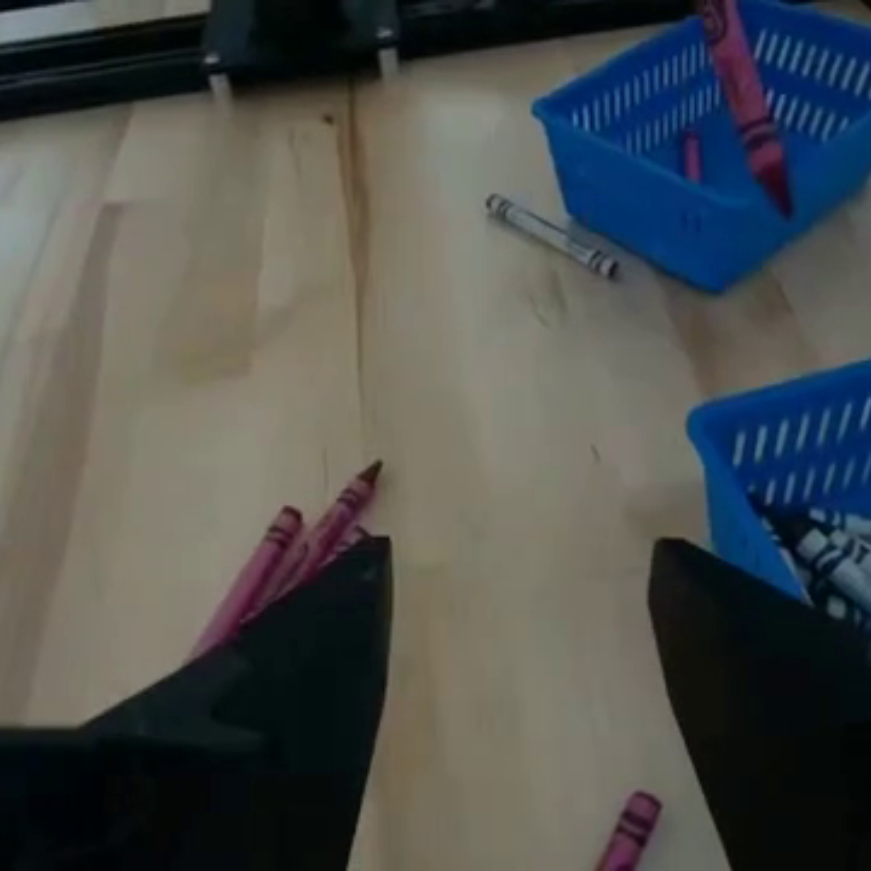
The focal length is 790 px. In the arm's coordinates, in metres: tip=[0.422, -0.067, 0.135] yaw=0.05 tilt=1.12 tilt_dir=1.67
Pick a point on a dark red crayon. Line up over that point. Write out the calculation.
Dark red crayon: pixel (642, 809)
Going straight down, the gripper lands at: (545, 864)
Error right in the picture ≈ 0.027 m
Error up in the picture ≈ 0.012 m
Picture right, in the arm's axes = (cos(yaw), sin(yaw)) = (cos(0.05), sin(0.05)) = (0.999, 0.050)
Picture up, in the arm's axes = (-sin(yaw), cos(yaw)) = (-0.050, 0.999)
Move = error right · picture right + error up · picture up = 0.027 · (0.999, 0.050) + 0.012 · (-0.050, 0.999) = (0.026, 0.013) m
Goal = tip + move = (0.422, -0.067) + (0.026, 0.013) = (0.448, -0.054) m
Distance to move = √(0.026² + 0.013²) = 0.029 m
Lined up before the move (within 0.02 m)? 0.029 ≥ 0.02, so no
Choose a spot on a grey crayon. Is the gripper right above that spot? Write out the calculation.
Grey crayon: pixel (509, 214)
Going straight down, the gripper lands at: (545, 864)
Error right in the picture ≈ 0.003 m
Error up in the picture ≈ 0.282 m
Picture right, in the arm's axes = (cos(yaw), sin(yaw)) = (cos(0.05), sin(0.05)) = (0.999, 0.050)
Picture up, in the arm's axes = (-sin(yaw), cos(yaw)) = (-0.050, 0.999)
Move = error right · picture right + error up · picture up = 0.003 · (0.999, 0.050) + 0.282 · (-0.050, 0.999) = (-0.011, 0.282) m
Goal = tip + move = (0.422, -0.067) + (-0.011, 0.282) = (0.411, 0.215) m
Distance to move = √((-0.011)² + 0.282²) = 0.282 m
Lined up (within 0.02 m)? 0.282 ≥ 0.02, so no
